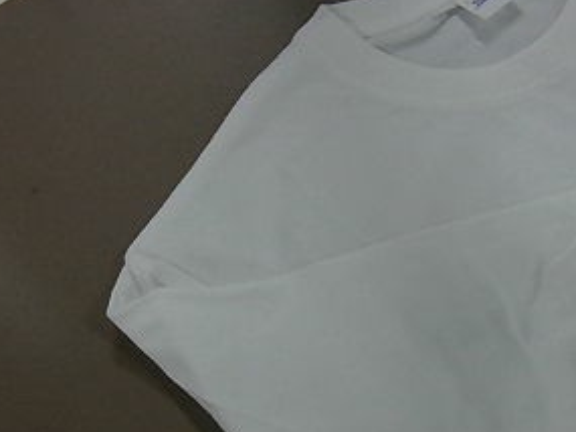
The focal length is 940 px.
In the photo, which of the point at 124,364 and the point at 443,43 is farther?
the point at 443,43

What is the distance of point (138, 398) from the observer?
44.5cm

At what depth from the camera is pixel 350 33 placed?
1.734 ft

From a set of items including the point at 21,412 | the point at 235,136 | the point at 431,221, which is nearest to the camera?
the point at 21,412

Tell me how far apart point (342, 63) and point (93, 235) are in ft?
0.533

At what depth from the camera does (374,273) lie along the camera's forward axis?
464 mm

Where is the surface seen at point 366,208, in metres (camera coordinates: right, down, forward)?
(0.040, -0.003, 0.481)

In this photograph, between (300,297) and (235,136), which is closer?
(300,297)

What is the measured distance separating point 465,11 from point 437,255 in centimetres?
14.9

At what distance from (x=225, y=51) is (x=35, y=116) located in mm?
110

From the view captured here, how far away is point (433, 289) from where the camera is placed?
457mm

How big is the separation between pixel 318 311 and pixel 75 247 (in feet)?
0.428

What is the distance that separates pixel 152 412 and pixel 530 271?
19.5cm

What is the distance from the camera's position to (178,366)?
17.64 inches

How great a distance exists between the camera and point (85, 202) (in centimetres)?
49.6

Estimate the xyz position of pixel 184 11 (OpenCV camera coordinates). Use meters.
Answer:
(-0.058, -0.115, 0.548)

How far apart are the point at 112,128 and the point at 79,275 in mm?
87

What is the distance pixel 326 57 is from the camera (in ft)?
1.715

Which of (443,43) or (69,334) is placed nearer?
(69,334)

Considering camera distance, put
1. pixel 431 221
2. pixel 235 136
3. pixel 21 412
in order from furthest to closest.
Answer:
pixel 235 136, pixel 431 221, pixel 21 412

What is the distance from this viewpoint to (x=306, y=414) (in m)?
0.432

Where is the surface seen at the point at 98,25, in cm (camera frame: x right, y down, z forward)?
(-10.7, -10.7, 54.8)

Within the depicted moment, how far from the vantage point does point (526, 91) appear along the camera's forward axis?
0.506 meters
